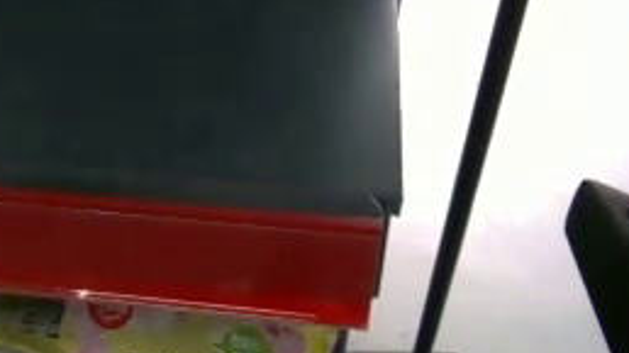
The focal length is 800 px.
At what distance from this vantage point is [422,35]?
6.529 feet

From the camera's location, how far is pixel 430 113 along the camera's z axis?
181.6cm

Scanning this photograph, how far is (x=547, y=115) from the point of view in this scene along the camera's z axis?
6.012 feet

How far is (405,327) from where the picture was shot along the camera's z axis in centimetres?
142.2

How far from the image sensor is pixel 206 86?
0.316 m

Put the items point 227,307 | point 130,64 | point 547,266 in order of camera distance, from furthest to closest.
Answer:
1. point 547,266
2. point 130,64
3. point 227,307

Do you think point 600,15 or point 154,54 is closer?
point 154,54

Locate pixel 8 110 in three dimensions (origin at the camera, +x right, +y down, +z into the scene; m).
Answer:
(-0.117, -0.025, 0.297)

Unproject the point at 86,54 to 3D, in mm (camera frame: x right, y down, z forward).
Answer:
(-95, -51, 330)

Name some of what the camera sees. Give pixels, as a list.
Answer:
- thin stand pole [479,115]

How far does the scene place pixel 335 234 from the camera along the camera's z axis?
268 mm

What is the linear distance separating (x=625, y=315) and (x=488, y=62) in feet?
2.221

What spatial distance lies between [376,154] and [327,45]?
7.5cm

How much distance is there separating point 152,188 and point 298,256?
0.179ft

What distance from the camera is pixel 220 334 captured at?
50.6 cm

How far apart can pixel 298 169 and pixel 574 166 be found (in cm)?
154.1

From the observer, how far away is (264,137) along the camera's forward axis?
11.49 inches

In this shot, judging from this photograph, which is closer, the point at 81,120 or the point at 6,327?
the point at 81,120
